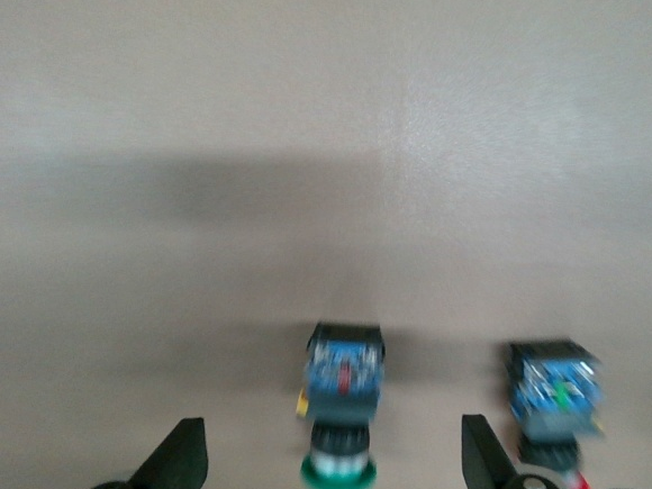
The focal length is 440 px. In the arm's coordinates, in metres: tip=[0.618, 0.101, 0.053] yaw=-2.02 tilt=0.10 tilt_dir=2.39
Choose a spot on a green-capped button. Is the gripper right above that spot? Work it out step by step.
Green-capped button: at (345, 370)
Spot straight below the gripper: (339, 386)
Gap right in the picture ≈ 0.003 m
Gap up in the picture ≈ 0.007 m
Picture right, in the arm's axes = (cos(yaw), sin(yaw)) = (cos(-2.02), sin(-2.02)) = (-0.434, -0.901)
Picture up, in the arm's axes = (-sin(yaw), cos(yaw)) = (0.901, -0.434)
Move = gap right * picture right + gap up * picture up = 0.003 * (-0.434, -0.901) + 0.007 * (0.901, -0.434) = (0.005, -0.006) m
Target = tip + move = (0.618, 0.101) + (0.005, -0.006) = (0.623, 0.095) m
Distance to move = sqrt(0.005^2 + (-0.006)^2) = 0.008 m
Lined up (within 0.02 m)? 0.008 < 0.02, so yes
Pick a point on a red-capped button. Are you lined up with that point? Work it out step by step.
Red-capped button: at (551, 404)
Spot straight below the gripper: (339, 386)
Gap right in the picture ≈ 0.095 m
Gap up in the picture ≈ -0.010 m
Picture right, in the arm's axes = (cos(yaw), sin(yaw)) = (cos(-2.02), sin(-2.02)) = (-0.434, -0.901)
Picture up, in the arm's axes = (-sin(yaw), cos(yaw)) = (0.901, -0.434)
Move = gap right * picture right + gap up * picture up = 0.095 * (-0.434, -0.901) + (-0.010) * (0.901, -0.434) = (-0.050, -0.081) m
Target = tip + move = (0.618, 0.101) + (-0.050, -0.081) = (0.568, 0.020) m
Distance to move = sqrt((-0.050)^2 + (-0.081)^2) = 0.095 m
Lined up (within 0.02 m)? 0.095 >= 0.02, so no
